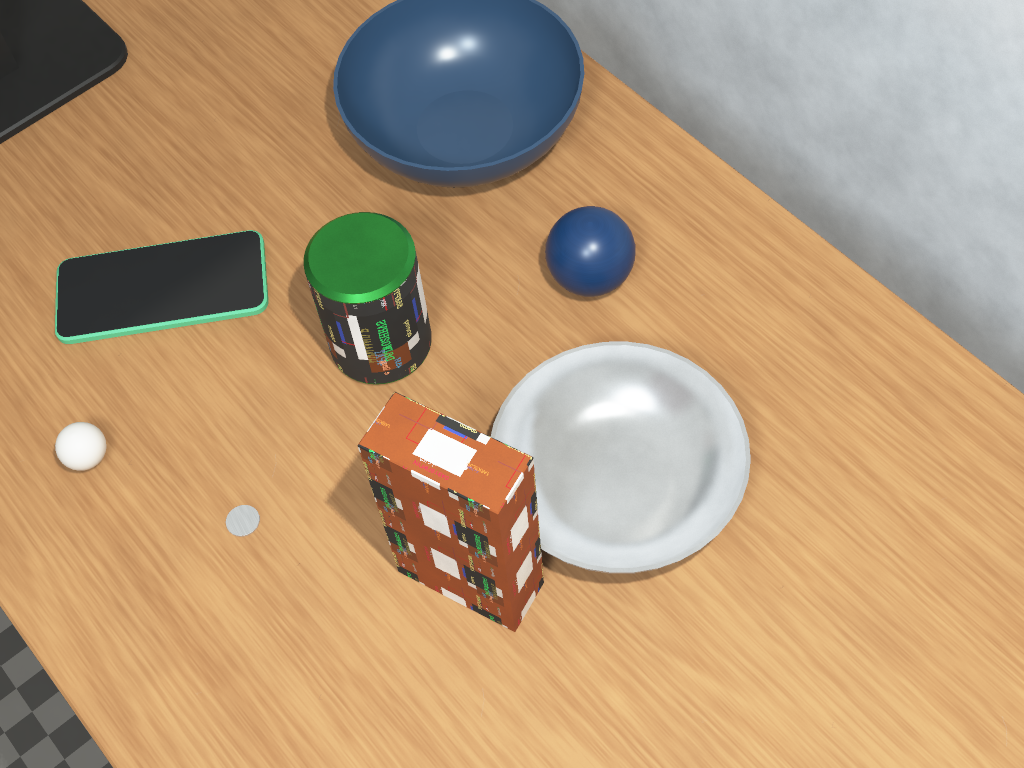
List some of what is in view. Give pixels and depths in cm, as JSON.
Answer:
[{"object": "bowl", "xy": [459, 87], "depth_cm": 107.5}, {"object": "ball", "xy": [80, 446], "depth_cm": 89.0}]

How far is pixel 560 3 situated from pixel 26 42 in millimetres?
620

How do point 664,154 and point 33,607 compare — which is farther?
point 664,154

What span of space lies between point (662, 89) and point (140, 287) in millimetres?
684

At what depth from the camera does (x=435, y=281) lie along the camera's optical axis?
98.2 cm

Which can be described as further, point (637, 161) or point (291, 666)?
point (637, 161)

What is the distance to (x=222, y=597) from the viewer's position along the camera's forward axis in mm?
861

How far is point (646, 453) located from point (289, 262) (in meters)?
0.313

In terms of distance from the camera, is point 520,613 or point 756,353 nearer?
point 520,613

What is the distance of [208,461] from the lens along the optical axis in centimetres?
91.4

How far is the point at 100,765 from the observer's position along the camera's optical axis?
1.608m

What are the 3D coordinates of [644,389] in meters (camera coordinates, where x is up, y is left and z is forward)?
(-0.004, -0.091, 0.905)

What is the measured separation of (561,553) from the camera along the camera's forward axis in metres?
0.833

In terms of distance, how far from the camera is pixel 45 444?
928mm

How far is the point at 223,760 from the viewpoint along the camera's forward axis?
2.645 feet

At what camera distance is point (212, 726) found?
817 mm

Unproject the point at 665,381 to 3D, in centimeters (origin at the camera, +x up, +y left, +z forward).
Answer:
(0.2, -10.5, 89.9)

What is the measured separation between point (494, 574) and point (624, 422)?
0.185 meters
